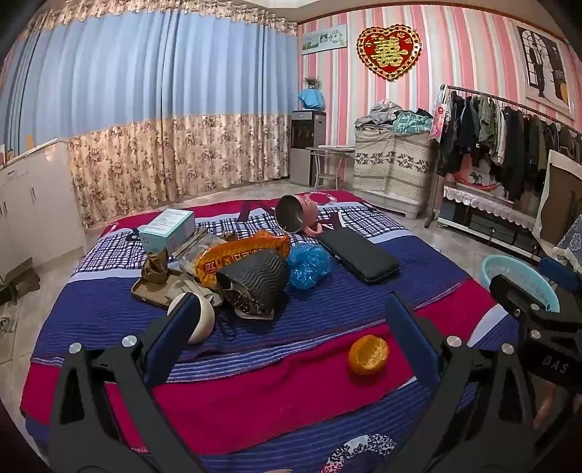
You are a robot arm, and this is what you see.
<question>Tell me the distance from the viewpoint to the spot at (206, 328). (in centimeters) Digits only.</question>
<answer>21.3</answer>
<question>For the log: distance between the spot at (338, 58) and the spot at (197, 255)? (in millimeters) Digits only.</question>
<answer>3128</answer>
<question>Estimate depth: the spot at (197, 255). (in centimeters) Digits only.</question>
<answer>28.1</answer>
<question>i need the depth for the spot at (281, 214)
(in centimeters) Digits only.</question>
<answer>46.9</answer>
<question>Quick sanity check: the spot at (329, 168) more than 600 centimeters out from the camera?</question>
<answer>No.</answer>
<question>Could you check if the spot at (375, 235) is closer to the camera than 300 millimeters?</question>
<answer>No.</answer>
